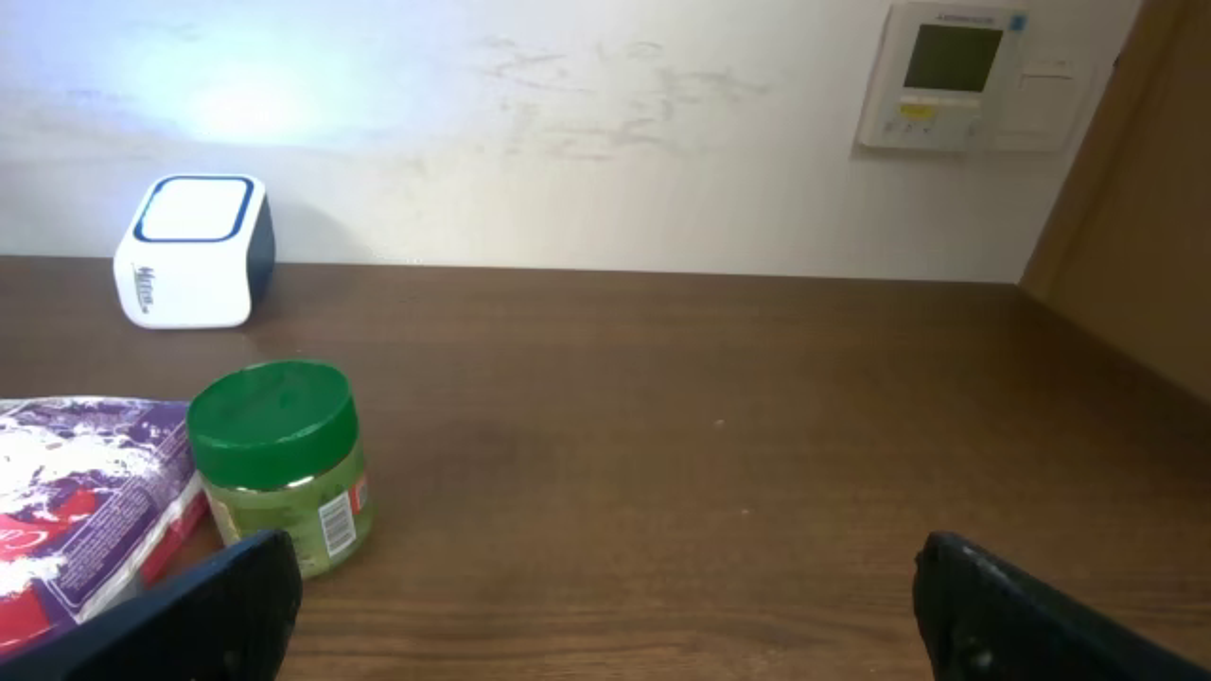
Roughly how long would you say the green container is?
(a) 6.3 centimetres (b) 9.8 centimetres
b
depth of the green container
(a) 67.8 centimetres (b) 25.6 centimetres (c) 15.7 centimetres (d) 41.7 centimetres
b
